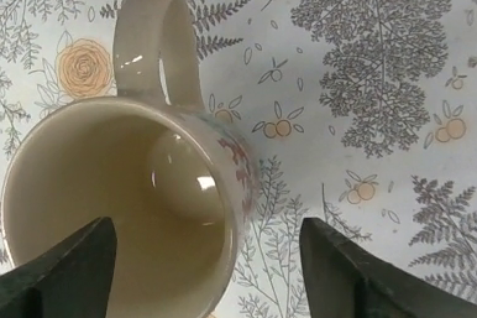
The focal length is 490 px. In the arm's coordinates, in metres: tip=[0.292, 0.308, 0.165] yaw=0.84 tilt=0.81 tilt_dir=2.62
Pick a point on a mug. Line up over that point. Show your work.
Mug: pixel (137, 157)
Where the gripper would land: (261, 180)
Gap right in the picture: about -0.068 m
Gap up in the picture: about 0.016 m
Picture right, in the arm's axes = (cos(yaw), sin(yaw)) = (cos(0.84), sin(0.84)) = (0.667, 0.745)
Picture up, in the arm's axes = (-sin(yaw), cos(yaw)) = (-0.745, 0.667)
Move = gap right * picture right + gap up * picture up = -0.068 * (0.667, 0.745) + 0.016 * (-0.745, 0.667) = (-0.057, -0.040) m
New position = tip + move = (0.292, 0.308) + (-0.057, -0.040) = (0.235, 0.268) m
Distance to move = sqrt((-0.057)^2 + (-0.040)^2) = 0.070 m
Lined up to begin with (within 0.02 m)? 0.070 >= 0.02, so no
